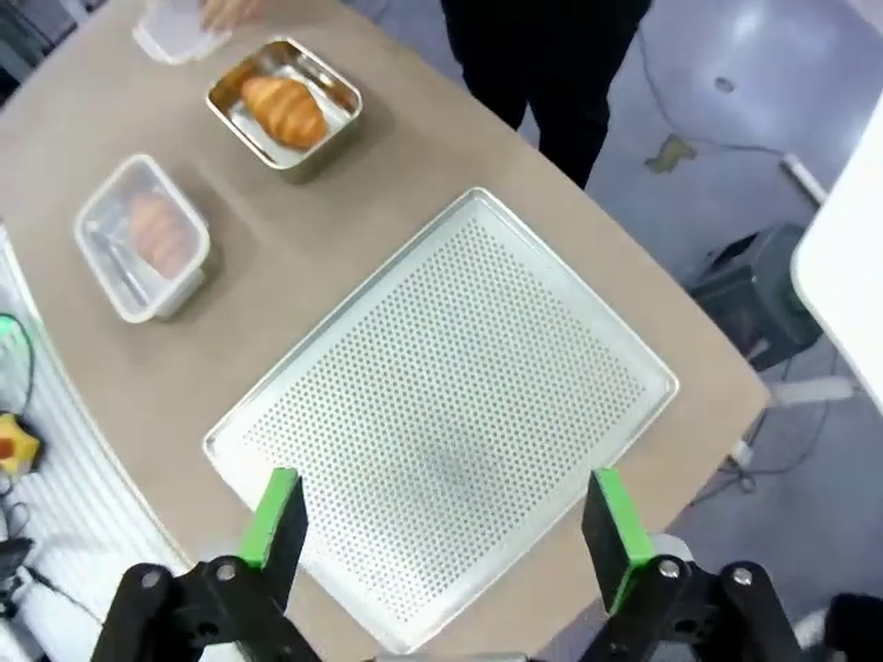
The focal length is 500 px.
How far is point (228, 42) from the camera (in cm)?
57.4
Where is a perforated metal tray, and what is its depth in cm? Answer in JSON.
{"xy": [446, 414], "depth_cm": 48.7}
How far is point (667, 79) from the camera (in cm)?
154.2
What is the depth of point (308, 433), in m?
0.486
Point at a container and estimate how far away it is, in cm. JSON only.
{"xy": [280, 55], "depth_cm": 53.0}
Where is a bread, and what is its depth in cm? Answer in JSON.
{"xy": [283, 106], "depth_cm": 50.1}
